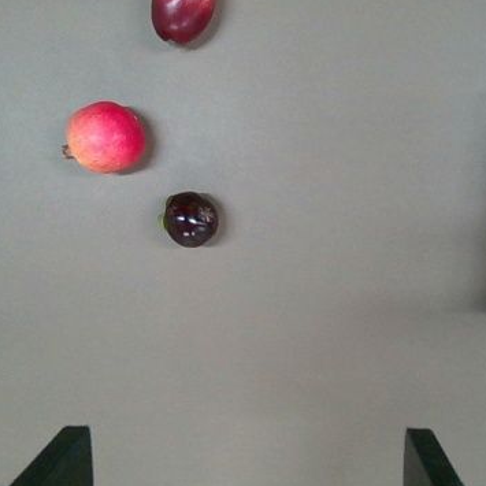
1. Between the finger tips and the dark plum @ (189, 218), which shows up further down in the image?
the finger tips
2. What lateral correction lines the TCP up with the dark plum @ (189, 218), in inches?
3.5in to the left
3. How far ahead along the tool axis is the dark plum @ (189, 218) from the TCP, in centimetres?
approx. 41.0cm
